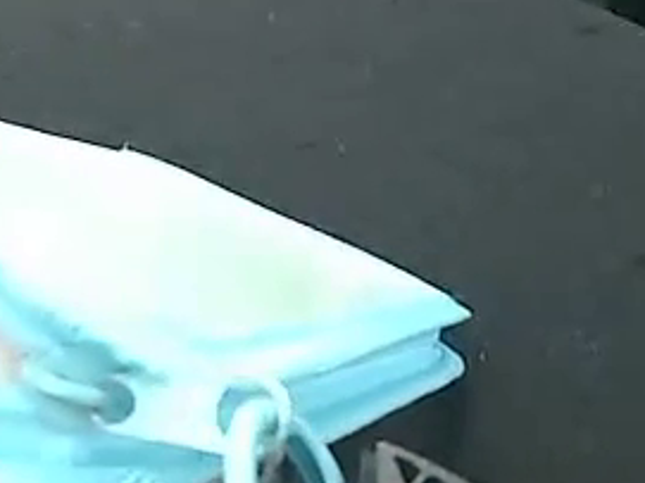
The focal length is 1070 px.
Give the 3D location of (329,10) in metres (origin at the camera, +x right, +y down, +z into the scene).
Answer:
(0.003, -0.085, 0.407)

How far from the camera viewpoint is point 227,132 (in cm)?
35.8

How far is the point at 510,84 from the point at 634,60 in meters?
0.054

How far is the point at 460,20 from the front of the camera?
0.411 metres

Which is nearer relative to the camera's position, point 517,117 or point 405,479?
point 405,479

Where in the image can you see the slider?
(251, 419)

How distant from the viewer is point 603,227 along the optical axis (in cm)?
34.2

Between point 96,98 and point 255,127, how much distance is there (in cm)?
5.2

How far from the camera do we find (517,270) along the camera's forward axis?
1.072ft

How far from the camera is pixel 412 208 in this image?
0.341 metres

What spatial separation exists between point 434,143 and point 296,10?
0.082 meters

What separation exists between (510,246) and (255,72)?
0.111m

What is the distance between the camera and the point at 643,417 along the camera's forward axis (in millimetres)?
292

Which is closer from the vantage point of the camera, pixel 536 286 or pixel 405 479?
pixel 405 479

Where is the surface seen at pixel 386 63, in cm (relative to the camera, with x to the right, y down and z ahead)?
(2.3, -6.4, 39.0)

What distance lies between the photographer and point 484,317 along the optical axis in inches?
12.31

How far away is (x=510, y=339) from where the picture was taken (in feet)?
1.010
